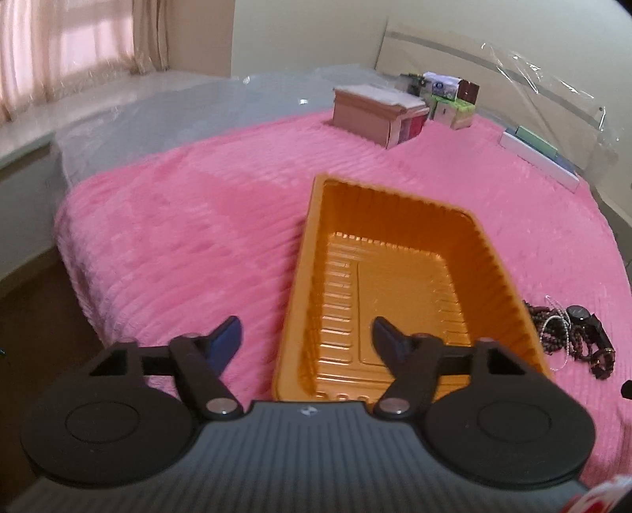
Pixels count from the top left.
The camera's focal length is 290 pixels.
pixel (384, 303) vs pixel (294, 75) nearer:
pixel (384, 303)
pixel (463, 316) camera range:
276 millimeters
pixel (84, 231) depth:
286 millimeters
